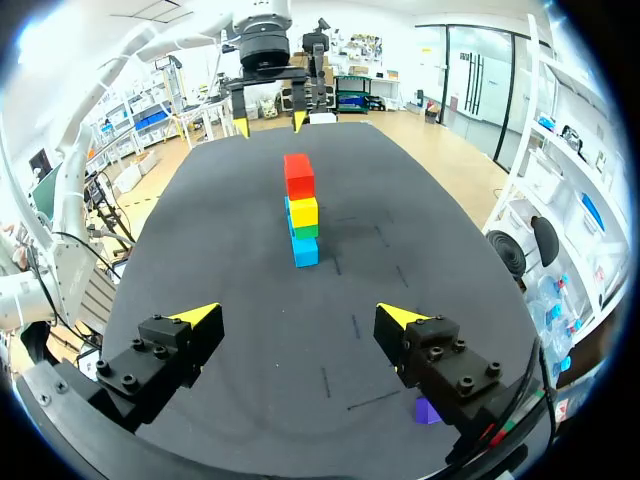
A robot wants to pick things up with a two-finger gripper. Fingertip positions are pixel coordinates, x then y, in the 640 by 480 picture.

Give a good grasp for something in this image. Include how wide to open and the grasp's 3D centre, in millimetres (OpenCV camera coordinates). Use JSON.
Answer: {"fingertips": [[278, 195], [321, 189]], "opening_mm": 52, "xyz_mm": [-8, -49, 250]}

